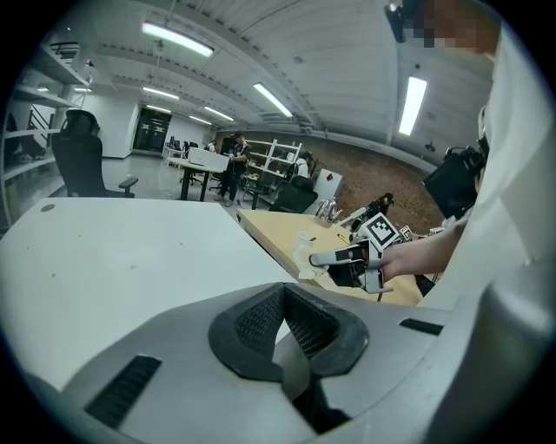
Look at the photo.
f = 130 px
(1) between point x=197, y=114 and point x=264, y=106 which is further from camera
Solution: point x=197, y=114
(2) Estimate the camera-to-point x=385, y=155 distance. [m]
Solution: 2.61 m
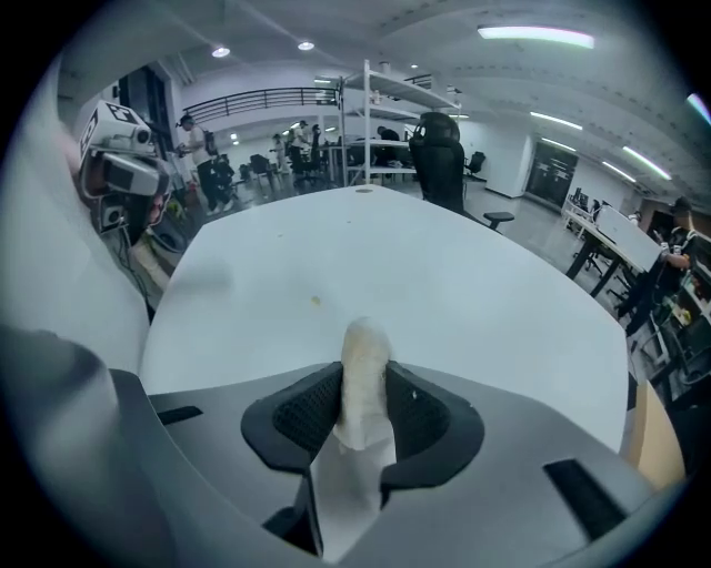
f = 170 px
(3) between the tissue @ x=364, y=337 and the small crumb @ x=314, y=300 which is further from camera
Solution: the small crumb
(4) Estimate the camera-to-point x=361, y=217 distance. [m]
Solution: 0.32 m
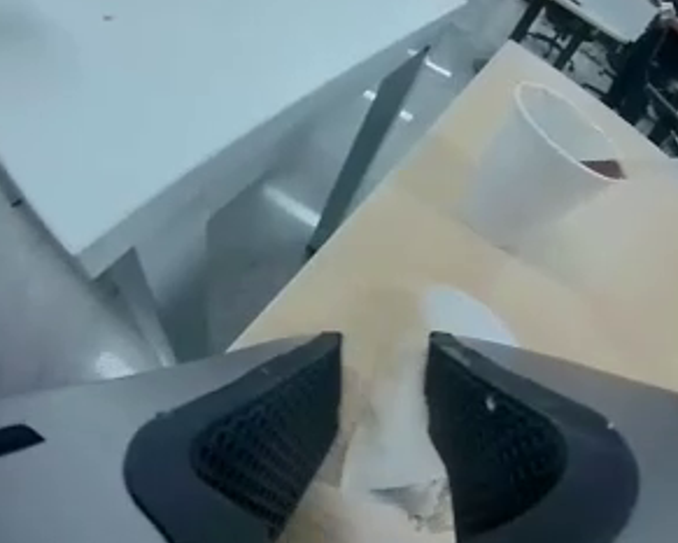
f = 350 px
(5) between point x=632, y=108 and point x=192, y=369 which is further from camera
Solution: point x=632, y=108
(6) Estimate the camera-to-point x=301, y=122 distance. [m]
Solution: 0.20 m
